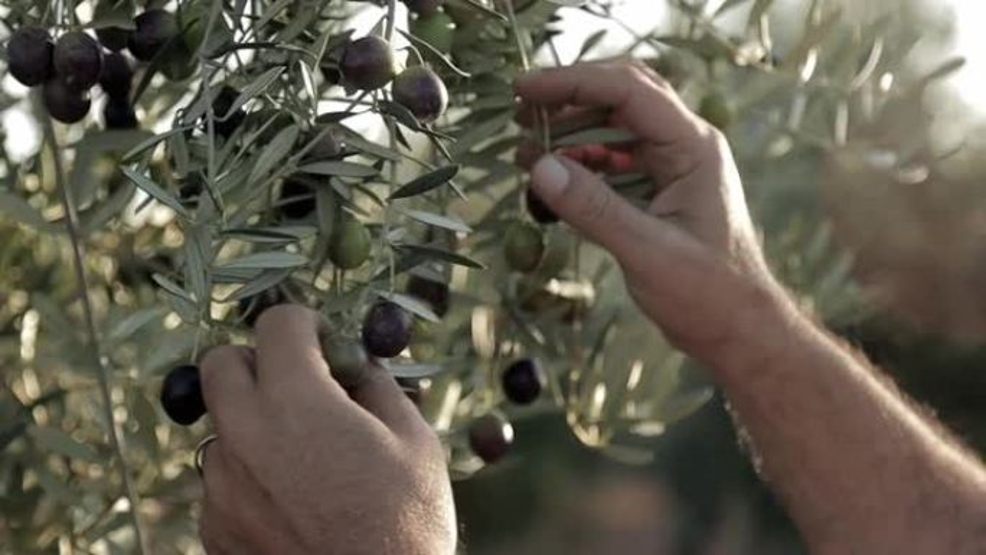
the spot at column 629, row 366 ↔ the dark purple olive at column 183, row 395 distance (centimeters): 37.3
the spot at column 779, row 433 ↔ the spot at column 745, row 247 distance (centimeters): 11.5
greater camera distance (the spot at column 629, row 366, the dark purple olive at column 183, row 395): spot at column 629, row 366
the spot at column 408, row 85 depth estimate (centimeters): 117.0
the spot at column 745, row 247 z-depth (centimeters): 148.6
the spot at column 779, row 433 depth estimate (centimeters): 154.8
